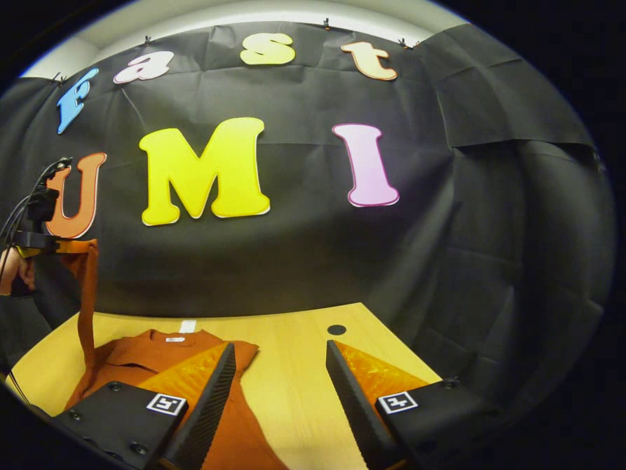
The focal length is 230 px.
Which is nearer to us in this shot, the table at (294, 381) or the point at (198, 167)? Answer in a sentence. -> Of the table at (294, 381) and the point at (198, 167), nearest the camera position is the table at (294, 381).
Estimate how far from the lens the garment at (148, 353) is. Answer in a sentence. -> The camera sees the garment at (148, 353) at a depth of 15.1 inches.
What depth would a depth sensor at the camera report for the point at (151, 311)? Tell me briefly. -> The point at (151, 311) is at a depth of 22.6 inches.
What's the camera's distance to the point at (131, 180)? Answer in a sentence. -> The point at (131, 180) appears at a camera distance of 18.5 inches.
